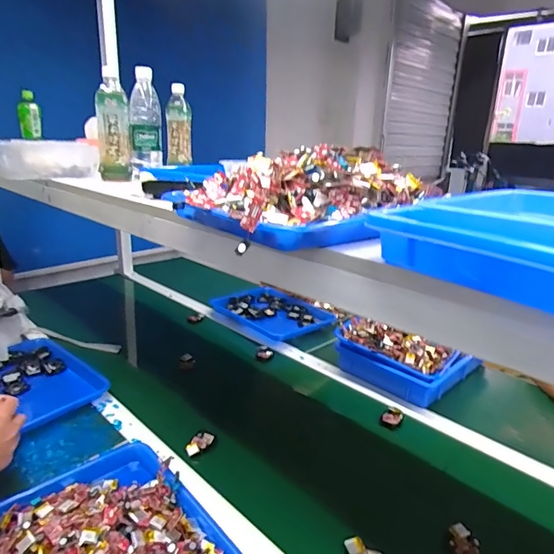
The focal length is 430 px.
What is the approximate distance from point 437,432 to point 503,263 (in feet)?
1.911

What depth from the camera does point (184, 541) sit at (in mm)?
537

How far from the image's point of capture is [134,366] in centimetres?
165.5

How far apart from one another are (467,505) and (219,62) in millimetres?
1916

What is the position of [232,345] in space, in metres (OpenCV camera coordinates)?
(-0.108, 0.166, 1.035)

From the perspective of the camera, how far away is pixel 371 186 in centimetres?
45.2

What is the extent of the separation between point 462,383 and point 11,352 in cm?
99.9

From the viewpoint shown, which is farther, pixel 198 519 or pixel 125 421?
pixel 125 421

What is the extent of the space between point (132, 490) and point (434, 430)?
1.706ft

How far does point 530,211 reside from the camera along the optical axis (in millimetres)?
433

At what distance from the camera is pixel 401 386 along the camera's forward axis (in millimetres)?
876

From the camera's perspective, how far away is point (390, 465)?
788 millimetres

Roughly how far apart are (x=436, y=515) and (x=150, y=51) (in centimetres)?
166.6

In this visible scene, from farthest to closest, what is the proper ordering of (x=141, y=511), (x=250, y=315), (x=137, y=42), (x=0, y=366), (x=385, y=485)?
(x=137, y=42), (x=250, y=315), (x=0, y=366), (x=385, y=485), (x=141, y=511)

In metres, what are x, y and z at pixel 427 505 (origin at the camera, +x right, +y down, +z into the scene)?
(0.254, 0.388, 0.728)

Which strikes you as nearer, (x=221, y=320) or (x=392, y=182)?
(x=392, y=182)

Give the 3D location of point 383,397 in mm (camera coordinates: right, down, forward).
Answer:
(225, 256, 912)

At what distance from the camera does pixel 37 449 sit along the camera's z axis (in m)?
0.742

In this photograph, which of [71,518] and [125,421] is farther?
[125,421]

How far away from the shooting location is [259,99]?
223.3cm

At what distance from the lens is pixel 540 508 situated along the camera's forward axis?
676mm

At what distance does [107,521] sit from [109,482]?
121 millimetres

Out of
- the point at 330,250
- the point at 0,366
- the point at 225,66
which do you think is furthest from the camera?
the point at 225,66
